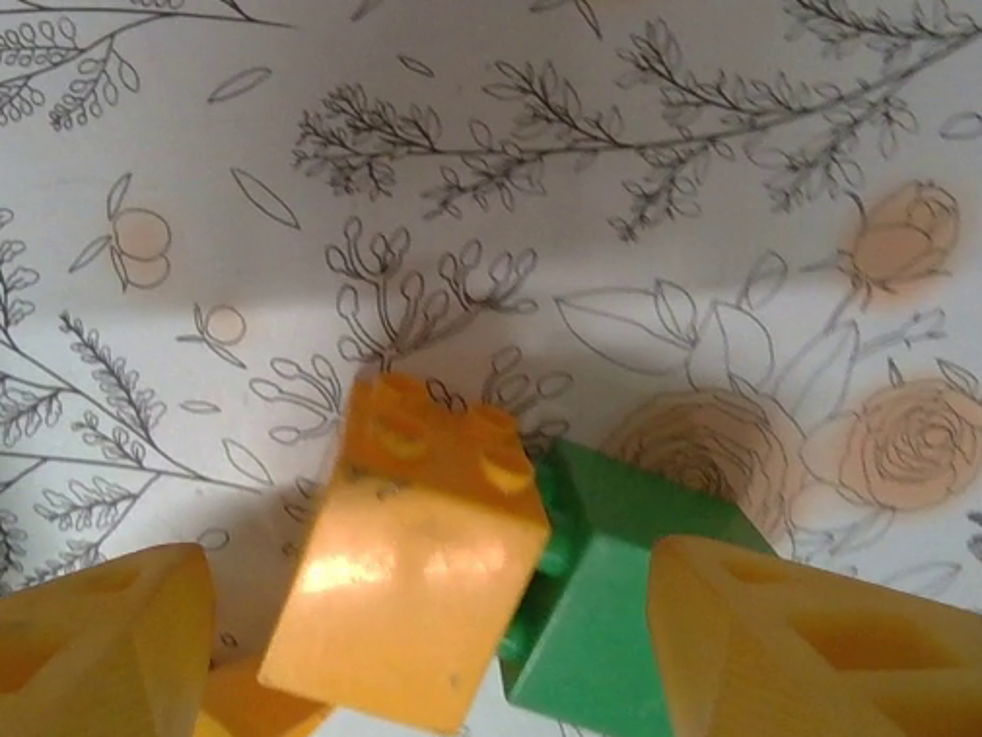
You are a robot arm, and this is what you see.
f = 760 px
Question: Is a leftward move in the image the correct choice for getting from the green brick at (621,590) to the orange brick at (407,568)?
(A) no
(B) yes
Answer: B

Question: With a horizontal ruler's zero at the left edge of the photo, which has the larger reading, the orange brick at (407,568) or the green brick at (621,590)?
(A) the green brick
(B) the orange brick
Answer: A

